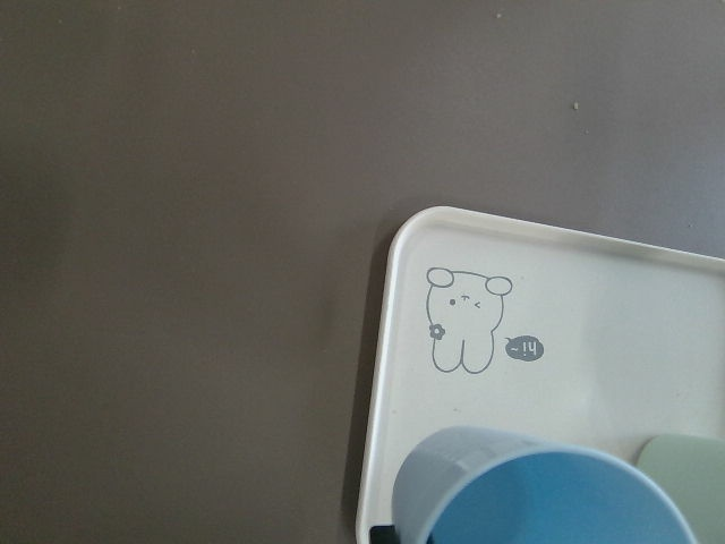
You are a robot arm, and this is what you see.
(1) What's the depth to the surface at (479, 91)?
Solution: Approximately 33.8 centimetres
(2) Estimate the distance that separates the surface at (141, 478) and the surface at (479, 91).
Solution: Approximately 30.0 centimetres
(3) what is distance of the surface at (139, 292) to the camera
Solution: Approximately 27.3 centimetres
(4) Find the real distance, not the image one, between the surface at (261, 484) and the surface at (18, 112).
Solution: Approximately 22.8 centimetres
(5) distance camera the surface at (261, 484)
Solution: Approximately 28.8 centimetres
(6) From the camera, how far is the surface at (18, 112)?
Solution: Approximately 25.9 centimetres
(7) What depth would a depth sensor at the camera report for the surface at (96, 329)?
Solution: Approximately 26.7 centimetres
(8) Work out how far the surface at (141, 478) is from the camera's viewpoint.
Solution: Approximately 27.0 centimetres
